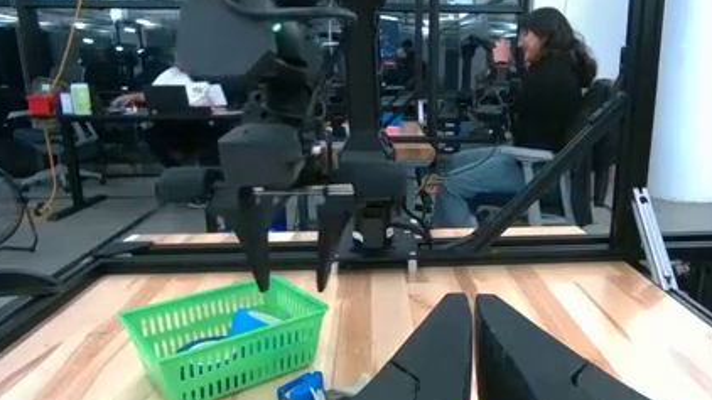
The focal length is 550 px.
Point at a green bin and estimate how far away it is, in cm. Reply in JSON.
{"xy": [211, 370], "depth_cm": 43.6}
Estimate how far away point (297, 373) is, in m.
0.490
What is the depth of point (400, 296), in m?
0.658
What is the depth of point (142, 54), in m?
4.591
